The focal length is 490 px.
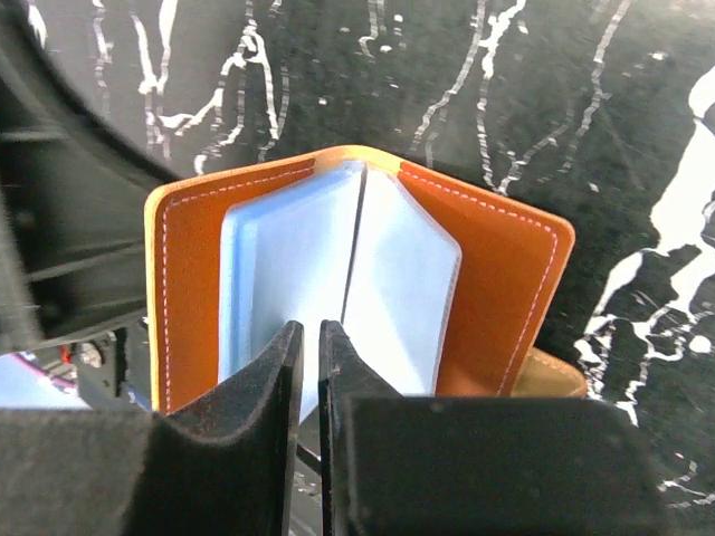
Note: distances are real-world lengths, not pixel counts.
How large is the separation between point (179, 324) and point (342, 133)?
8.6cm

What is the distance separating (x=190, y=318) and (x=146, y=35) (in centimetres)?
14.3

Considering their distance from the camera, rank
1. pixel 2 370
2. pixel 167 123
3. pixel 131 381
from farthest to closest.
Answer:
1. pixel 2 370
2. pixel 131 381
3. pixel 167 123

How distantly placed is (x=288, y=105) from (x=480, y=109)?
0.235 feet

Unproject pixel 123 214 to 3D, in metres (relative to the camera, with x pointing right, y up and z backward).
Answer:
(-0.075, 0.017, -0.150)

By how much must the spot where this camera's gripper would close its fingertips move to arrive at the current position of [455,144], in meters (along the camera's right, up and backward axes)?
(0.045, 0.057, -0.002)

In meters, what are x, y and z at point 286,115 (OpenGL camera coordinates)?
(-0.027, 0.057, -0.180)

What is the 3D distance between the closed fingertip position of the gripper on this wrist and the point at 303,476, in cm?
14.1

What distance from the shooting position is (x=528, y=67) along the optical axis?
0.436ft

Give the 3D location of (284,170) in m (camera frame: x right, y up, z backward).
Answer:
(-0.022, 0.029, -0.141)

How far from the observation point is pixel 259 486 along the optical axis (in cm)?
7.1

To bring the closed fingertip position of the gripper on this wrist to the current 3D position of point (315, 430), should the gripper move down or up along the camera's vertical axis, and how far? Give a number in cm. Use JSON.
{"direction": "down", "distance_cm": 6.0}

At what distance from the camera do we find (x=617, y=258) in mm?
137

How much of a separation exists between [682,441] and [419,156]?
0.380 ft

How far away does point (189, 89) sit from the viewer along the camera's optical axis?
20.2 cm

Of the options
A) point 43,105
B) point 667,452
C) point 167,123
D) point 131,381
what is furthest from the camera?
point 131,381

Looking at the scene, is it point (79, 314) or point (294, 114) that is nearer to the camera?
point (79, 314)

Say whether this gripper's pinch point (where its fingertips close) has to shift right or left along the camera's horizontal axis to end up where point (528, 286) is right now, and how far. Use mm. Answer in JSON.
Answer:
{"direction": "right", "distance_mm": 63}

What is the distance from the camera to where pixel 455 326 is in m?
0.155

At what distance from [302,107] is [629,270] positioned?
4.67 inches

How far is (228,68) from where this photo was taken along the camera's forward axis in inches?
7.37

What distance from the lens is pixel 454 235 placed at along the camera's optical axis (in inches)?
5.84

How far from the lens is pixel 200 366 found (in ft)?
0.462

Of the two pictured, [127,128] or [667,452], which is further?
[127,128]

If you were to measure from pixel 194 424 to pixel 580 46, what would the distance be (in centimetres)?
12.6

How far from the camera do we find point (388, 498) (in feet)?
0.100

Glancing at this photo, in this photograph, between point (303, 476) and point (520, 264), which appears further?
point (303, 476)
